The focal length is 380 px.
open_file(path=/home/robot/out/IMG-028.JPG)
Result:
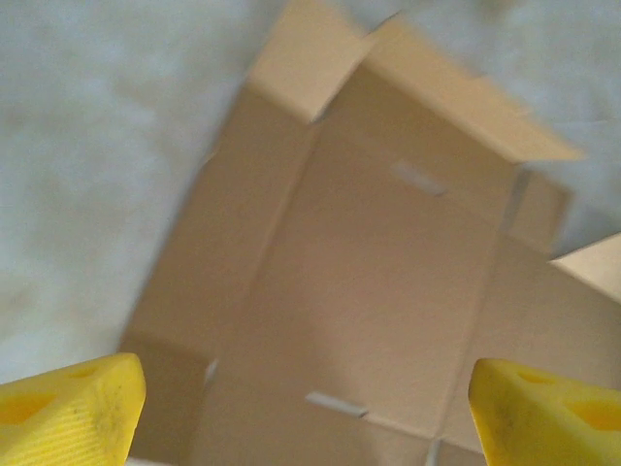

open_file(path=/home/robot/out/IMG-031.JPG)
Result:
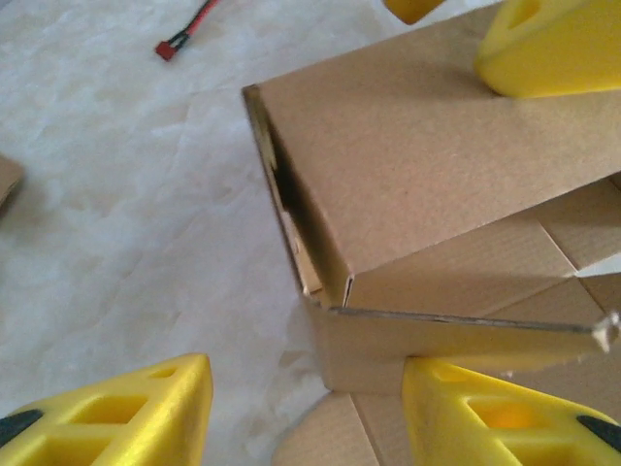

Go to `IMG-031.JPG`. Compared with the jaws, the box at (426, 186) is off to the right.
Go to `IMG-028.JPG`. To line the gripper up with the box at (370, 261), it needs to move 1.5 in to the right.
